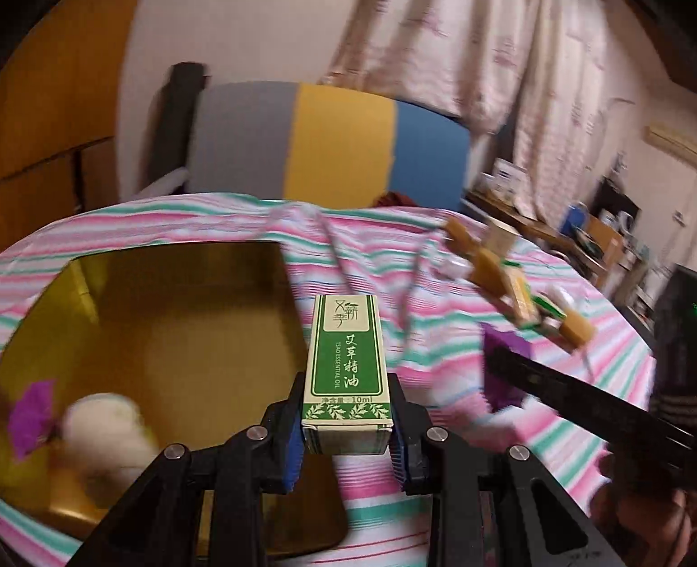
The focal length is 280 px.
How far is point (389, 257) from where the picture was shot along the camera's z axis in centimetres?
42.1

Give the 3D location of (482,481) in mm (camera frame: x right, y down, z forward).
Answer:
(39, 55, 56)

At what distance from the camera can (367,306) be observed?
126 mm

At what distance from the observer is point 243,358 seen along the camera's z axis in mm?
213

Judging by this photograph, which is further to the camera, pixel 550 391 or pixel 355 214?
pixel 355 214

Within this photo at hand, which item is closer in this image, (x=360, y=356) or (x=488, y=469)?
(x=488, y=469)

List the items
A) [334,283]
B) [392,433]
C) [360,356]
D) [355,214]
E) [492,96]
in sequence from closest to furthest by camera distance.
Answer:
[392,433] < [360,356] < [334,283] < [355,214] < [492,96]

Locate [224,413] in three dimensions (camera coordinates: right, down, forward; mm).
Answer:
(-89, 91, 167)

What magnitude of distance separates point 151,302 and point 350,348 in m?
0.251

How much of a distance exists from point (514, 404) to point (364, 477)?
0.343ft

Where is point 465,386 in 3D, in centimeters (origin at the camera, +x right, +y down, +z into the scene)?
(10.8, 9.2, 22.6)

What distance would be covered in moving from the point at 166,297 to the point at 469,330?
0.344 metres

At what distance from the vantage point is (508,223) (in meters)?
1.078

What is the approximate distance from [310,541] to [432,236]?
1.603 feet

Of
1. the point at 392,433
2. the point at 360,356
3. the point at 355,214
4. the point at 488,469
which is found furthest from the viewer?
the point at 355,214

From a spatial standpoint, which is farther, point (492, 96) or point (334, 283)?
point (492, 96)

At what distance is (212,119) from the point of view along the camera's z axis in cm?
78.2

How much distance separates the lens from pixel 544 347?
0.310 meters

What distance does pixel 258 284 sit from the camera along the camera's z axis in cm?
30.1

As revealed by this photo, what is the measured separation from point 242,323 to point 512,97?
153.0 centimetres

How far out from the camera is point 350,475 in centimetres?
14.1

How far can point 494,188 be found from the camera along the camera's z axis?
122.0 cm

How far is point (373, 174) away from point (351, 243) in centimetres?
64.2
